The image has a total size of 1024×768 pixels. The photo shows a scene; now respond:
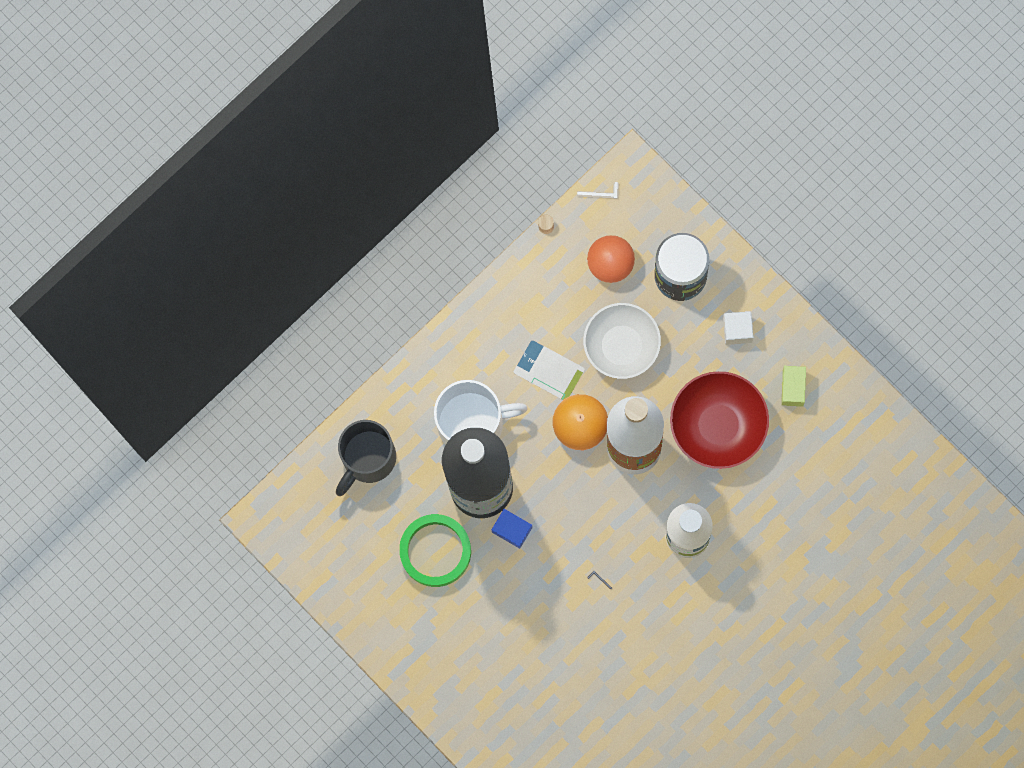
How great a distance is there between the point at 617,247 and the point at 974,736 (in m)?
0.830

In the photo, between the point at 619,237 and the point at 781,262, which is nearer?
the point at 619,237

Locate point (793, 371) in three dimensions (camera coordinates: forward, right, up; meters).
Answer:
(4.398, 0.390, 0.017)

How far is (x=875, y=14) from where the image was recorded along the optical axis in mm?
5448

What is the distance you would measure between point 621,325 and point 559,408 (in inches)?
6.38

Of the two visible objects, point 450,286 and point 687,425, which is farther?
point 450,286

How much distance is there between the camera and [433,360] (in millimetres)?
4450

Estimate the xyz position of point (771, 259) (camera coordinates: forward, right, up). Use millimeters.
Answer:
(5374, 439, 211)

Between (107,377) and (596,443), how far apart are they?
813mm

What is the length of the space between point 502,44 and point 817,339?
48.26 inches

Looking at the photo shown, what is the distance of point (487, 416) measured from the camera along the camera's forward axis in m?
4.429

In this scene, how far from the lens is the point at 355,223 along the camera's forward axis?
517.0 cm

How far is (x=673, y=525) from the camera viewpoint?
168.49 inches

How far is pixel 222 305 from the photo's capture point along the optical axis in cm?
492.9

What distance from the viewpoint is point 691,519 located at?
4.249 meters

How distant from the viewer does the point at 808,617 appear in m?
4.368

